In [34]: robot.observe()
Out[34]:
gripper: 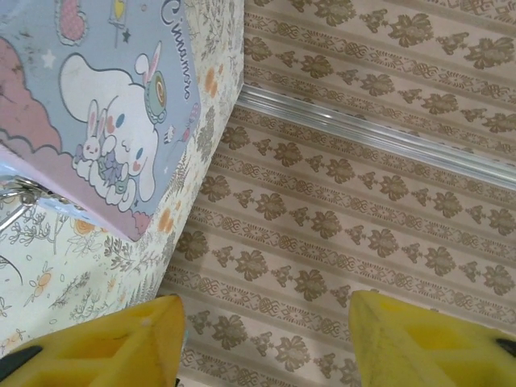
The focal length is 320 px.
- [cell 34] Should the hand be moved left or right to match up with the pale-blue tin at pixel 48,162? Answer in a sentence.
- To center on the pale-blue tin at pixel 48,162, the arm must translate left.
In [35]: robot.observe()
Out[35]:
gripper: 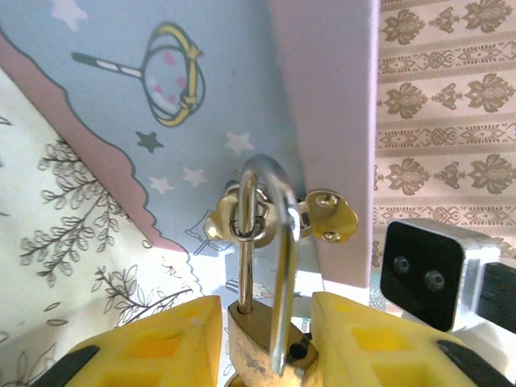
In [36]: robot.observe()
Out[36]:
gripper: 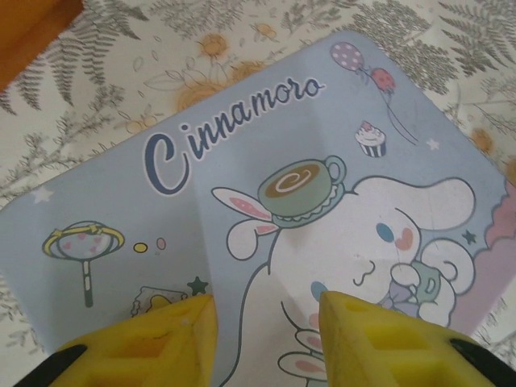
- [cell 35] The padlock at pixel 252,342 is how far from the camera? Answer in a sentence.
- From the lens, the padlock at pixel 252,342 is about 9 centimeters away.
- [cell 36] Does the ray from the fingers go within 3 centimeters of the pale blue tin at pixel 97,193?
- no
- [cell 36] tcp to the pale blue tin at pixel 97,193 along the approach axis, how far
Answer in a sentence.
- The fingertips would draw level with the pale blue tin at pixel 97,193 after a forward move of 3 centimeters.
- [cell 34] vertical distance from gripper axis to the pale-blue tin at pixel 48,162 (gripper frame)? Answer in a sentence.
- The tool-frame vertical offset from the gripper line to the pale-blue tin at pixel 48,162 comes out to 3 centimeters up.
